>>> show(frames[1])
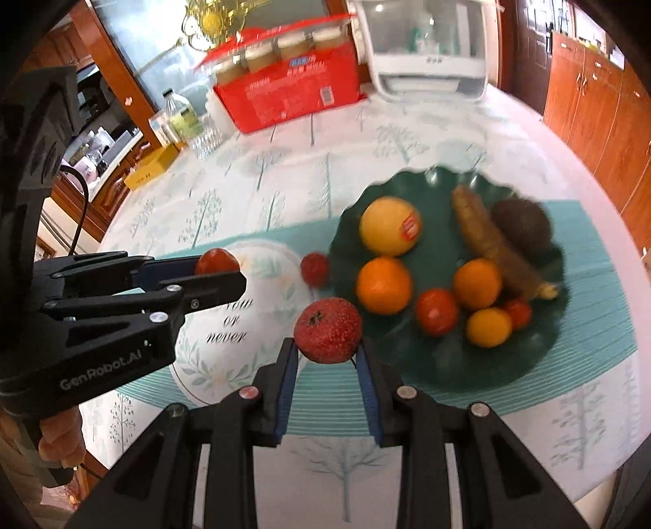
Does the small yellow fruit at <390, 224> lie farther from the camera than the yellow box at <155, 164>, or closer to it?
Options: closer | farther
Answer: closer
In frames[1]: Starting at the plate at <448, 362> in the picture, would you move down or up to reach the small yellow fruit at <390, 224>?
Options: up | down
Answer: up
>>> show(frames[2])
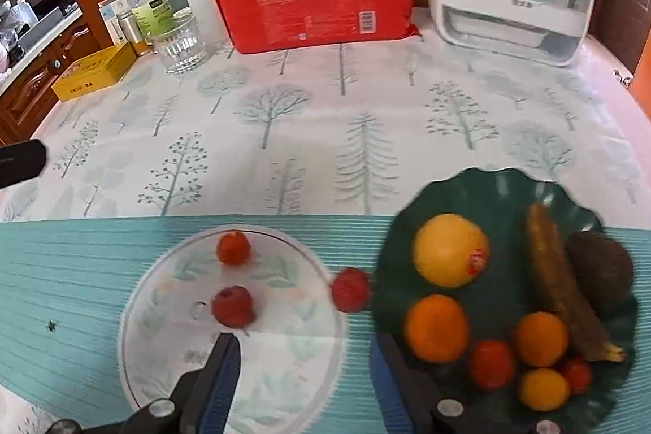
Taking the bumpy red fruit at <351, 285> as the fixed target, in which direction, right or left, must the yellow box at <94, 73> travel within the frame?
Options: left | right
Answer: right
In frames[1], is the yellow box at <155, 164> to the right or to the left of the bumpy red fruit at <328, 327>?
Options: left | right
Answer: left
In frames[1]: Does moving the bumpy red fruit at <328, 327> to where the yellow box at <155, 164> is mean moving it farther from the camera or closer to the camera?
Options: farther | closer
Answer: farther
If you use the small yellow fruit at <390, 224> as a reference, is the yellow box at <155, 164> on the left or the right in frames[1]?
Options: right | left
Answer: left
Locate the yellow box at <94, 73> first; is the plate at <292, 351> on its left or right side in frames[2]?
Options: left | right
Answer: right
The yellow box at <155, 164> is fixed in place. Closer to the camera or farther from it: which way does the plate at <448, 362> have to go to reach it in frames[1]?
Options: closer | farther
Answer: farther
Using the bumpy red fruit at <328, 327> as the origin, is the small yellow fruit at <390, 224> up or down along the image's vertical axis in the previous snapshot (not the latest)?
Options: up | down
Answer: up
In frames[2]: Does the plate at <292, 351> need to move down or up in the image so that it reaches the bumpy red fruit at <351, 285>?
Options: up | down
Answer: up
